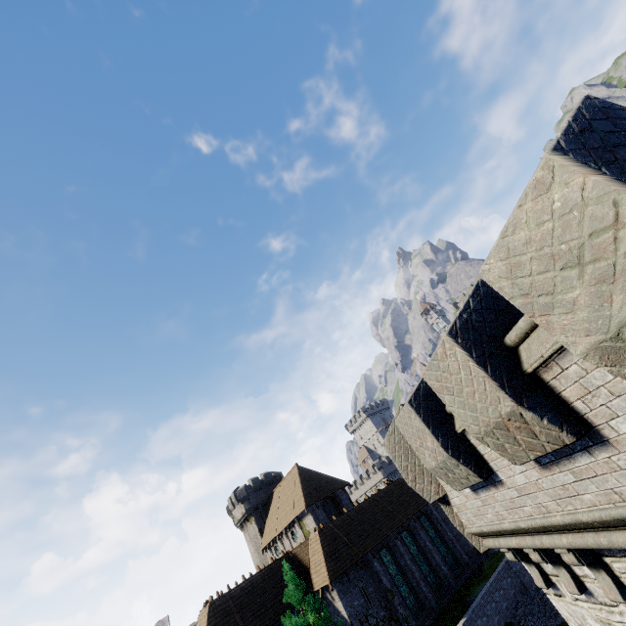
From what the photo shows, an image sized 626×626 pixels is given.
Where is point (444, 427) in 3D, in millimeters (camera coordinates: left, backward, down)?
(-2543, -6051, 2222)

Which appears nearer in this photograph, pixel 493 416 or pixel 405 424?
pixel 493 416

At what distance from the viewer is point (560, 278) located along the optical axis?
2.63 meters

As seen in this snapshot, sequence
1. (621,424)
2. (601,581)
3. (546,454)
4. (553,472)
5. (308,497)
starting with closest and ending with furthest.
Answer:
(621,424) < (546,454) < (553,472) < (601,581) < (308,497)

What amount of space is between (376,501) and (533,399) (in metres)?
32.4

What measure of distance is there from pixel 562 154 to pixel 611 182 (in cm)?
39

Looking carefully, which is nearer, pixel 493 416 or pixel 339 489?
pixel 493 416

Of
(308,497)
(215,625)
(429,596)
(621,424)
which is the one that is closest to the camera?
(621,424)

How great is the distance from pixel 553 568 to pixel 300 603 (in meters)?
18.1

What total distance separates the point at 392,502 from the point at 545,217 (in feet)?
114

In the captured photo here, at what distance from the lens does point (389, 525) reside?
92.1ft

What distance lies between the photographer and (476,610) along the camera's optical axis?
851 inches

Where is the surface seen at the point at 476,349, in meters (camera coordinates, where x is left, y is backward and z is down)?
(-2.18, -4.16, 0.49)

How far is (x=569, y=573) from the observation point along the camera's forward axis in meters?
5.50

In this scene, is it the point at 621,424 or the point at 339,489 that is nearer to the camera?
the point at 621,424

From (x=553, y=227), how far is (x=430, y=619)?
1298 inches

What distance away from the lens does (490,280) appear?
10.8 ft

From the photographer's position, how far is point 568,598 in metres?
5.96

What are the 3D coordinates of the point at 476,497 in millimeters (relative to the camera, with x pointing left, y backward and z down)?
(-3396, -6488, 3822)

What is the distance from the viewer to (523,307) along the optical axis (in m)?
3.06

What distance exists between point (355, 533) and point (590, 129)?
105ft

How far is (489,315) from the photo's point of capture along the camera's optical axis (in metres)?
4.49

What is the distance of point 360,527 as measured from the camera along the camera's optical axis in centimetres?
2759
